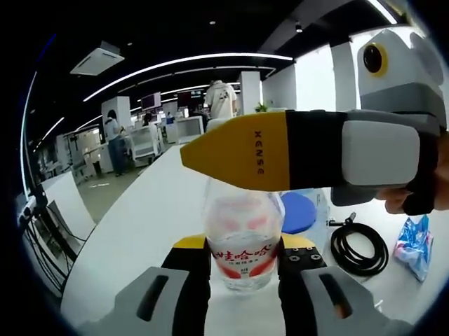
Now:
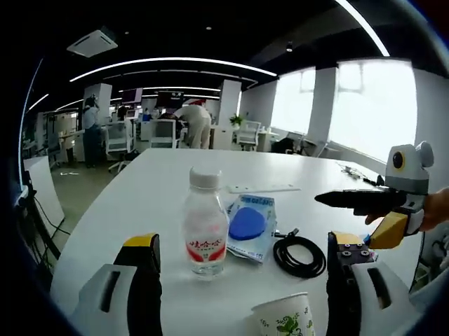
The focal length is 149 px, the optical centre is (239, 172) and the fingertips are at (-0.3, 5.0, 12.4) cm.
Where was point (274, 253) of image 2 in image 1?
[332, 246]
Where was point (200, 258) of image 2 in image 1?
[235, 274]
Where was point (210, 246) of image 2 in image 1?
[253, 258]
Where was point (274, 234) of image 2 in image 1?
[329, 223]
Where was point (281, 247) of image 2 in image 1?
[339, 238]
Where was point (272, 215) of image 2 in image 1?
[322, 199]
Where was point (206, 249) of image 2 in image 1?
[245, 262]
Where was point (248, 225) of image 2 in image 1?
[296, 215]
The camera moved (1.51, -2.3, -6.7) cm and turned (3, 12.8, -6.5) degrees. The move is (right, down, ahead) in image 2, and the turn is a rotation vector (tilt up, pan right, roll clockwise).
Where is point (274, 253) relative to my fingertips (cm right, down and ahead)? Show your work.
In image 1: (332, 246)
Lens distortion: too large to triangulate
Depth by eye ≈ 24.5 cm
Right of the camera ≈ 6.6 cm
Down from the camera ≈ 15.3 cm
From the fingertips = (right, down, depth) − fingertips = (6.6, 15.3, 24.5) − (-0.3, 5.0, 12.4) = (6.9, 10.3, 12.1) cm
If I closed now, would that point be between the fingertips? no
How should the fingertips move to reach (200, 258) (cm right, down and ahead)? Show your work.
In image 1: (235, 274)
Lens distortion: large, but it mostly cancels out here
Without the rotation = (235, 274) rotated by (-3, -12.8, 6.5) degrees = (187, 287)
Parallax in y = 287 − 258 = 29 px
Pixels from centre = 287 − 172 = 115 px
Depth = (focal length × move down − pixels from centre × move ahead) ÷ parallax = (149 × (-2.3) − 115 × (-6.7)) ÷ 29 = (-342.7 − (-770.5)) ÷ 29 = 427.8 ÷ 29 = 14.8 cm
Right of the camera ≈ -4.5 cm
Down from the camera ≈ 10.1 cm
From the fingertips = (right, down, depth) − fingertips = (-4.5, 10.1, 14.8) − (-0.3, 5.0, 12.4) = (-4.2, 5.1, 2.4) cm
If I closed now, would that point be between the fingertips? no
